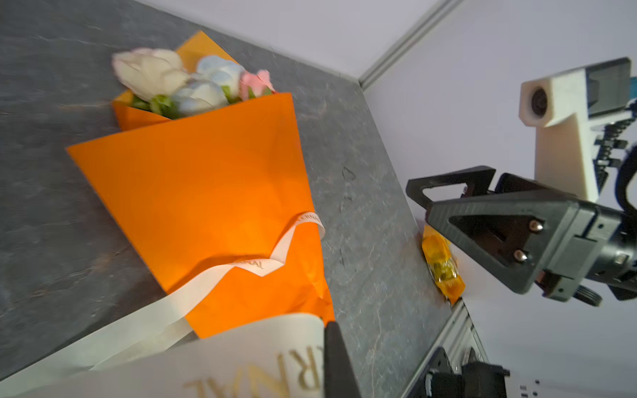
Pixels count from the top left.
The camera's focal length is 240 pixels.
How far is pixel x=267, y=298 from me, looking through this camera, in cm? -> 31.6 centimetres
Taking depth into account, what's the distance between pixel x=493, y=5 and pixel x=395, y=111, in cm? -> 32.2 centimetres
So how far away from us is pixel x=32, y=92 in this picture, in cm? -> 25.6 centimetres
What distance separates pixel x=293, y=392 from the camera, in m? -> 0.062 metres
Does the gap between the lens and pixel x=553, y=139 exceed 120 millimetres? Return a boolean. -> True
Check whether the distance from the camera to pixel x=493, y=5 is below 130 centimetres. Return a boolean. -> True
